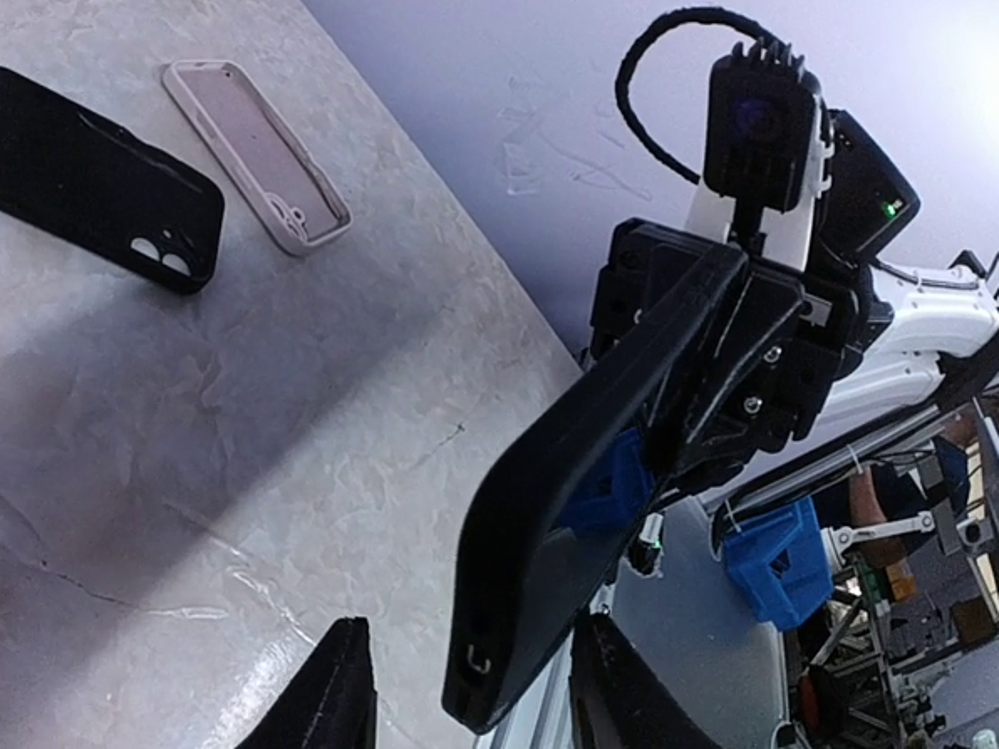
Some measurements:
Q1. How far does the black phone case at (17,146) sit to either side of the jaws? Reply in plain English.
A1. Close to 19.6 cm left.

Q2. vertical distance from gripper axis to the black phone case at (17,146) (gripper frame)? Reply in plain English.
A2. 8.0 cm up in the wrist view.

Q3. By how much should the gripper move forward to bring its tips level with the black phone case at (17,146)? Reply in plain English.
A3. Roughly 15.5 cm ahead of the tips.

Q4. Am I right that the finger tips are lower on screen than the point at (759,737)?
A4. No.

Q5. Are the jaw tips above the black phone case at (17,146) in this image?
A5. No.

